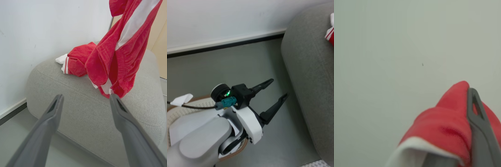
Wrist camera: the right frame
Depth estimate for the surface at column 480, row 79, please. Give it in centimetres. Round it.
50 cm.
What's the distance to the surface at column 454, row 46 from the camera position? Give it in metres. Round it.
0.50 m.
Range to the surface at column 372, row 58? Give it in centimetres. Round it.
Depth: 56 cm.
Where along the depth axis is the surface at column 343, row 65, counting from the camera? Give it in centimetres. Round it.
It's about 59 cm away.
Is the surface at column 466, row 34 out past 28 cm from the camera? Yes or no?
Yes.
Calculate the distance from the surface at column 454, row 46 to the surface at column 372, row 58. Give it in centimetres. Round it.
I get 24 cm.
